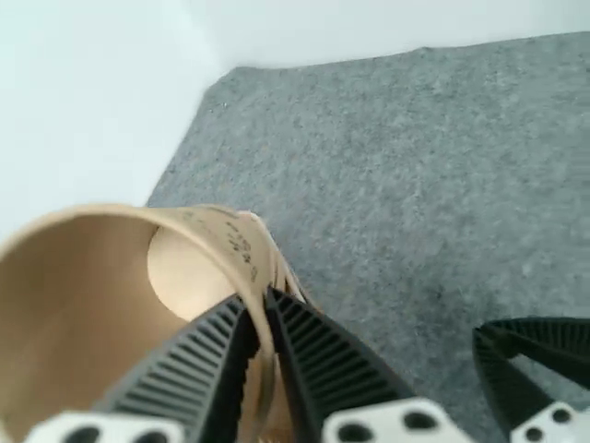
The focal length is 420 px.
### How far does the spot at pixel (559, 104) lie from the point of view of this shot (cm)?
37.8

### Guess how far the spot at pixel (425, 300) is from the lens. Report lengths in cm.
32.6

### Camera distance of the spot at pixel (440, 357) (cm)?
29.9

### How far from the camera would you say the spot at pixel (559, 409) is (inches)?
5.3

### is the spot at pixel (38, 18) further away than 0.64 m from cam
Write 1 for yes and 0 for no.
0

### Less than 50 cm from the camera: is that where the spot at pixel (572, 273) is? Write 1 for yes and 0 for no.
1

